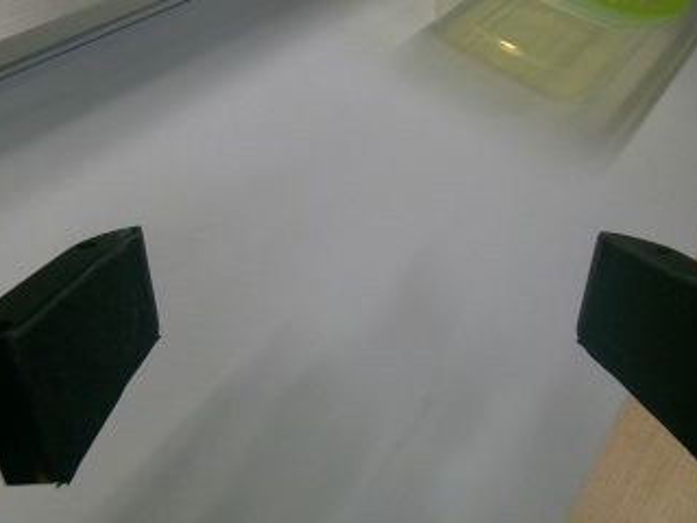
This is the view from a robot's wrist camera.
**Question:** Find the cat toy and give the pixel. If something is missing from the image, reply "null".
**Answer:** null

**Question:** If you measured from the camera, would the spot at pixel (46, 134) or the spot at pixel (587, 460) be closer?
**Answer:** spot at pixel (587, 460)

**Question:** Distance of the container from camera < 100 mm? If something is missing from the image, reply "null".
**Answer:** No

